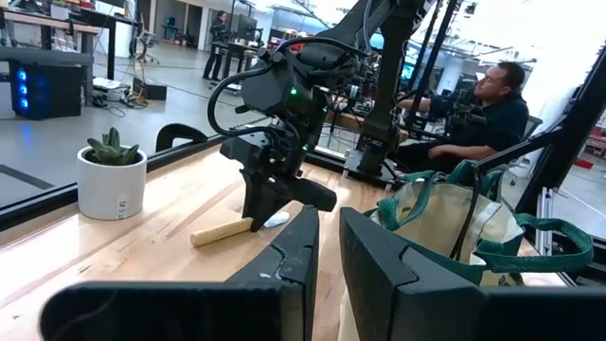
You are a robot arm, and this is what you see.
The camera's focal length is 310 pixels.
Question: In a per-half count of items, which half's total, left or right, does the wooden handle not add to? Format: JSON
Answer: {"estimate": "right"}

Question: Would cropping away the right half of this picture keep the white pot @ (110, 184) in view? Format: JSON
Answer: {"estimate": "yes"}

